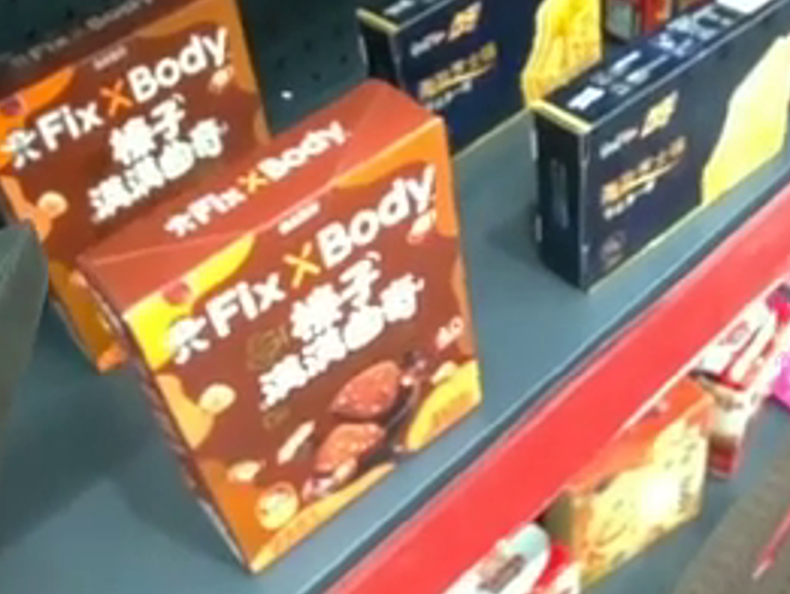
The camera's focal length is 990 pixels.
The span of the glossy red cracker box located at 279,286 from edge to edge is 0.142 m.
